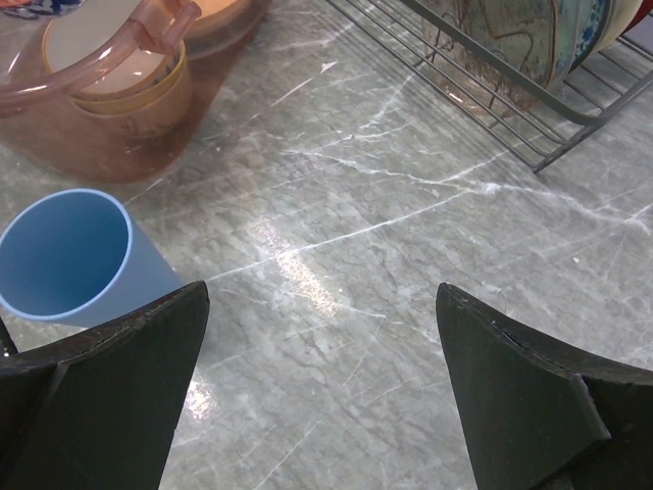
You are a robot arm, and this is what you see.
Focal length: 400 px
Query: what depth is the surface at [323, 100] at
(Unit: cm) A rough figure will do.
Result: 45 centimetres, roughly.
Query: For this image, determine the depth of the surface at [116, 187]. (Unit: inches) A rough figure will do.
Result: I'd say 16 inches.
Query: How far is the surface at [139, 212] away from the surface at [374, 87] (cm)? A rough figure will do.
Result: It comes to 29 centimetres.
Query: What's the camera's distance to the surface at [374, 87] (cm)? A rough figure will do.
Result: Looks like 45 centimetres.
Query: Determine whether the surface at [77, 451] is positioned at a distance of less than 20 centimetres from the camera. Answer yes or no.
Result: yes
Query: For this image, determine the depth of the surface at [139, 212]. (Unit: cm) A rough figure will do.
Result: Somewhere near 40 centimetres.
